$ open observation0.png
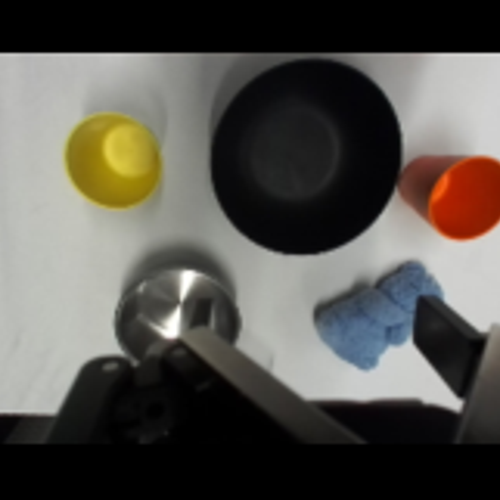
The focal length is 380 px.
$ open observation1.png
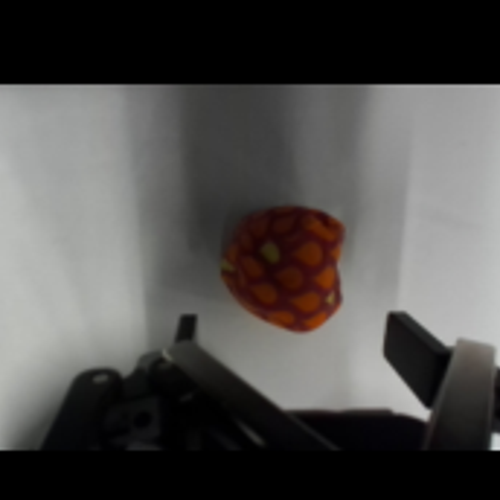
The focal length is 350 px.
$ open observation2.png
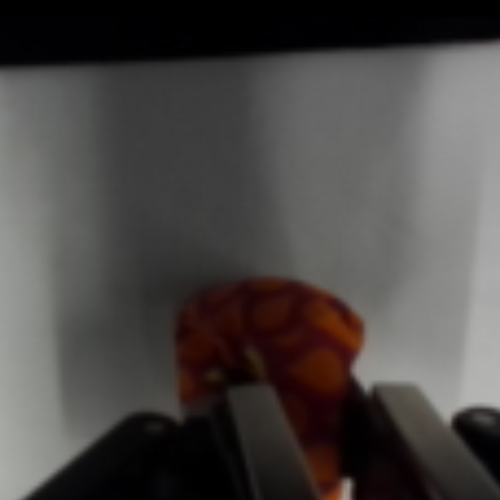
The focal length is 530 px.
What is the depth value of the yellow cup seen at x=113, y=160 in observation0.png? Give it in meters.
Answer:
0.377 meters
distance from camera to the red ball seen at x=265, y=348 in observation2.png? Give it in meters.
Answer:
0.132 meters
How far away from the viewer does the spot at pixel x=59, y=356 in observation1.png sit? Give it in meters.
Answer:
0.205 meters
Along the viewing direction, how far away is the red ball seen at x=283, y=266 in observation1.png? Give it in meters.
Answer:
0.162 meters
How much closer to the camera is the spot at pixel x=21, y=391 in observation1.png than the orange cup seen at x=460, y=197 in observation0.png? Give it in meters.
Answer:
0.199 meters
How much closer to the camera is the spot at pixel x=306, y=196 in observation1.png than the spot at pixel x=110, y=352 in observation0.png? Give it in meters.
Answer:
0.245 meters
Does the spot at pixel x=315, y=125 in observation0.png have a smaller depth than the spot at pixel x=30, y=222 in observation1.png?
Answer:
No
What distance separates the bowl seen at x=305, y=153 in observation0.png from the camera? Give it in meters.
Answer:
0.395 meters
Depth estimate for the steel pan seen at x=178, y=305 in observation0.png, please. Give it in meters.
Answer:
0.431 meters
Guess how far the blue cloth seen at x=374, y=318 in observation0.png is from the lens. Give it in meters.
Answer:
0.420 meters
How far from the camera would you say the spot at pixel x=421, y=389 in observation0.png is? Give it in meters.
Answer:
0.526 meters
